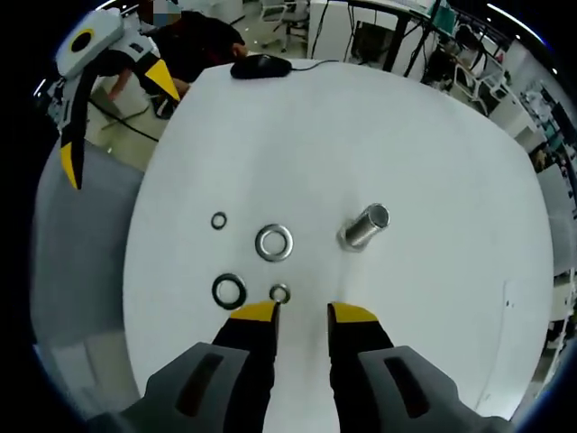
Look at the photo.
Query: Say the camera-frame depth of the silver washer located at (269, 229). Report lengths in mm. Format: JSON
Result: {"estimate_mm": 178}
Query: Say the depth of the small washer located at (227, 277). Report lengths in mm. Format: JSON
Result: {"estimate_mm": 164}
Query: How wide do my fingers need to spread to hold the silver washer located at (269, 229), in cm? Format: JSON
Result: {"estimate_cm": 3.4}
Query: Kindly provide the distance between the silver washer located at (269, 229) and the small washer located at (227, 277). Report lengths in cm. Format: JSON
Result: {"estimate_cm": 6.0}
